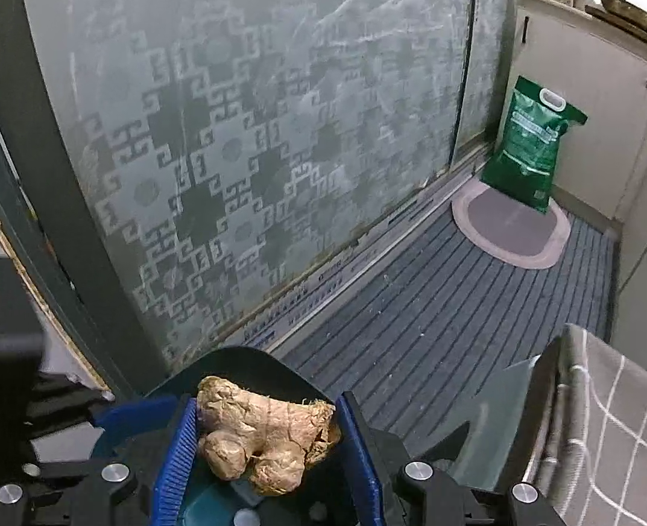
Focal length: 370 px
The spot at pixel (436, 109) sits 771 mm from the camera.
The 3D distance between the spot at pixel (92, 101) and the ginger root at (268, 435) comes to 289 mm.
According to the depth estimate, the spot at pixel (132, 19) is 229 mm from the camera.
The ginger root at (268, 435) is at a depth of 106 mm.
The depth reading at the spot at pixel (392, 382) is 656 mm.
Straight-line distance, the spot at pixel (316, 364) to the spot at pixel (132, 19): 614 mm.
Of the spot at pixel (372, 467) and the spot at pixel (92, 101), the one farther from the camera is the spot at pixel (92, 101).
